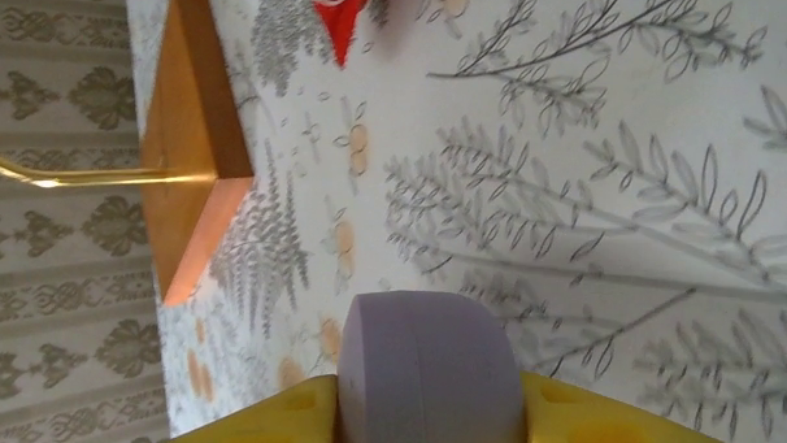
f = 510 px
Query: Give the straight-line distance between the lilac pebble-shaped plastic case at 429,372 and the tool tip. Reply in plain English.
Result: The separation between the fingertips and the lilac pebble-shaped plastic case at 429,372 measures 0.8 in.
